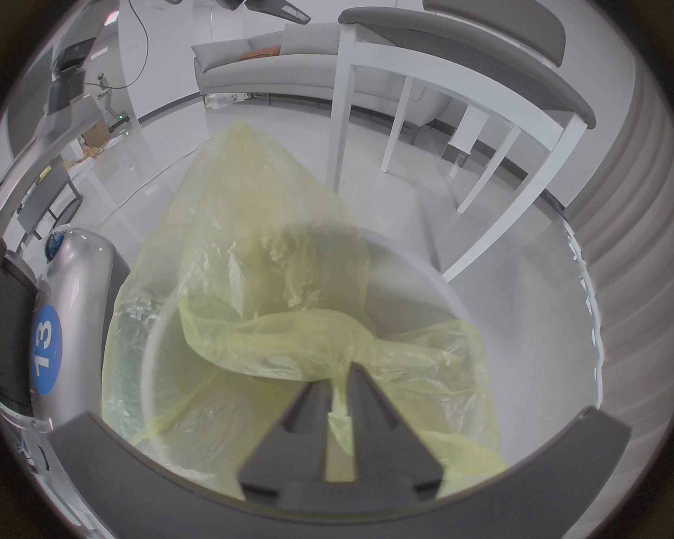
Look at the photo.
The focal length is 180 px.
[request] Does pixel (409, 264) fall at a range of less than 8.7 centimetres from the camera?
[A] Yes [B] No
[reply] B
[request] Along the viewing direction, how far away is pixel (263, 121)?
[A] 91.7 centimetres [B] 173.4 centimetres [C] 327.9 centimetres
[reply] A
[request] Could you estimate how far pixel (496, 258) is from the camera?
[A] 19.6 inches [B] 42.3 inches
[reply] A
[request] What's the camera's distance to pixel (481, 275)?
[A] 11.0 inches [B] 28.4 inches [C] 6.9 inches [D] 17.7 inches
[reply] D
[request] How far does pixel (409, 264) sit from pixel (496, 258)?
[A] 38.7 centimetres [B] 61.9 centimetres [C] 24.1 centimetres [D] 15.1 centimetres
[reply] B
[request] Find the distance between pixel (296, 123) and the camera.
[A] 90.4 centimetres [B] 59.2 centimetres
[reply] A
